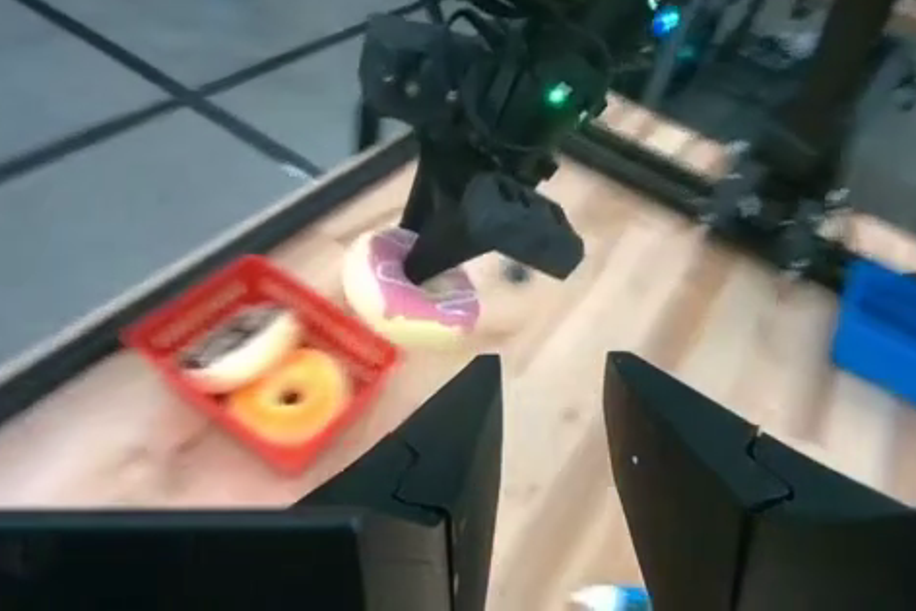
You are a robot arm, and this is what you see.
<question>To push the donut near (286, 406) off the nearer of the photo's left and right edges, which side of it do I poke, right or left?</question>
<answer>right</answer>
<question>Sliding the donut straight sideways out of the frame, which way is the shorter trip, left or right?</question>
<answer>left</answer>
